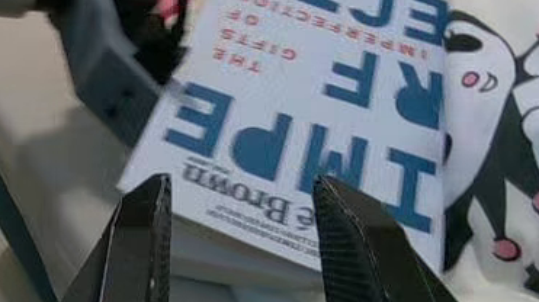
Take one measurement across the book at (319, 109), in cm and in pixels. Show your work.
Real size ≈ 12.3 cm
Endpoints: (187, 54), (442, 161)
Size in the image = √((442 − 187)² + (161 − 54)²) = 277 px
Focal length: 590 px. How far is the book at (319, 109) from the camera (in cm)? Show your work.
Distance = focal length × real size / size in the image = 590 × 12.3 / 277 = 26.2 cm
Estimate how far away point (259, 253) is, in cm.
24.5
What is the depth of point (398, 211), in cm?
23.3
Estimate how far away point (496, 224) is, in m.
0.226
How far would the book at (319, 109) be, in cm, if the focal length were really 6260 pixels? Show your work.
Distance = focal length × real size / size in the image = 6260 × 12.3 / 277 = 278.0 cm
